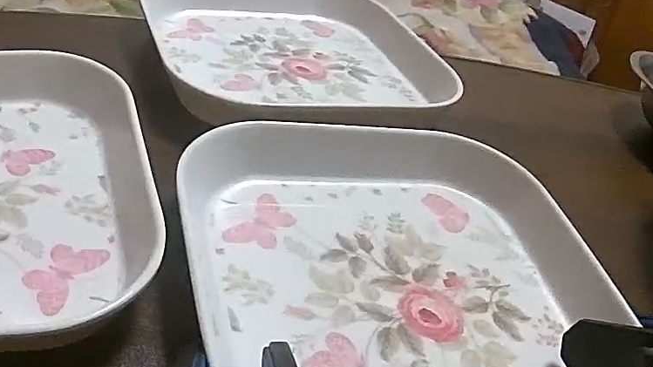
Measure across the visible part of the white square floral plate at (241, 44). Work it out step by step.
True size ≈ 14.5 cm
Edges: (158, 49), (428, 46)
Apparent size = √((428 - 158)² + (49 - 46)²) = 270 px
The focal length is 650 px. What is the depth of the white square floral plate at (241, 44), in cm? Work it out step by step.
Depth = focal length · true size / apparent size = 650 · 14.5 / 270 = 34.9 cm
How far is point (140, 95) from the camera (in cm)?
29.0
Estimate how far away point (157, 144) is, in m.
0.263
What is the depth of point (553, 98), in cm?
38.1
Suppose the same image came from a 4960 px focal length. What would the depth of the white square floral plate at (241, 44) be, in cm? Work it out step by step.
Depth = focal length · true size / apparent size = 4960 · 14.5 / 270 = 266.4 cm
